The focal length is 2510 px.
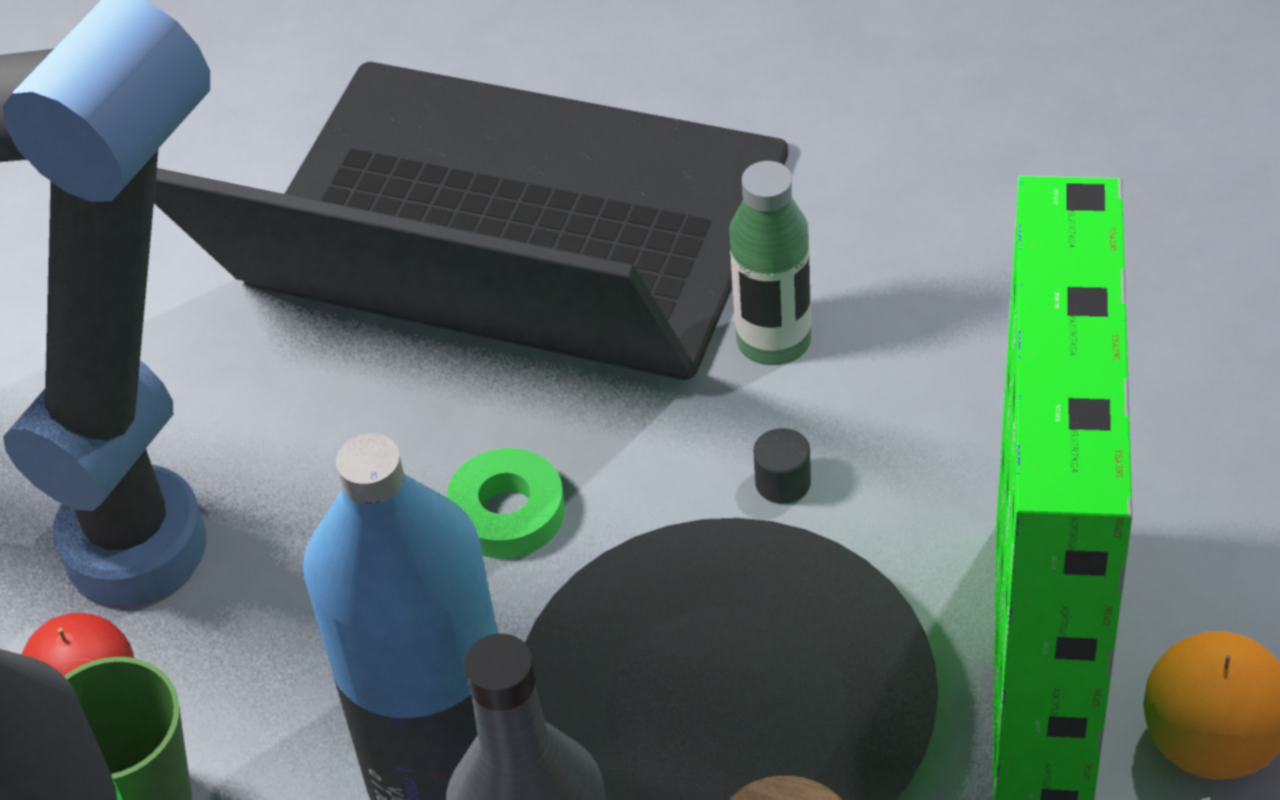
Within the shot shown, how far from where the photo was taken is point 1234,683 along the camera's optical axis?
4.408ft

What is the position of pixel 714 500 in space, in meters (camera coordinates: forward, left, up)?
(1.540, -0.046, -0.062)

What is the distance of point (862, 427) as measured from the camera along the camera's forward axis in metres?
1.568

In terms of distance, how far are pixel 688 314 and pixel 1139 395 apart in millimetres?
291

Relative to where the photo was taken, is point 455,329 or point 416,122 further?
point 416,122

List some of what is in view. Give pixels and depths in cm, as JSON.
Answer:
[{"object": "cup", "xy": [135, 726], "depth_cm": 142.0}]

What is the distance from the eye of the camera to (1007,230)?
166.7cm

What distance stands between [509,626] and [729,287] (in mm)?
290

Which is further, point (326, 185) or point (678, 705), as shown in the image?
point (326, 185)

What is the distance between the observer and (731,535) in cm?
149.7

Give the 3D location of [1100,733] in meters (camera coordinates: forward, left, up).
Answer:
(1.281, -0.235, -0.170)

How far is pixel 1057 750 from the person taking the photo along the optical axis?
51.09 inches

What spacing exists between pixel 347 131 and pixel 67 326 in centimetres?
46.9

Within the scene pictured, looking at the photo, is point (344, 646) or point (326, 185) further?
point (326, 185)

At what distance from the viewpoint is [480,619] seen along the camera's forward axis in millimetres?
1251

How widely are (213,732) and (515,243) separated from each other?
0.334 meters

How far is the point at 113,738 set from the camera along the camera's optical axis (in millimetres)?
1422

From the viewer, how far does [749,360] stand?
1610 mm
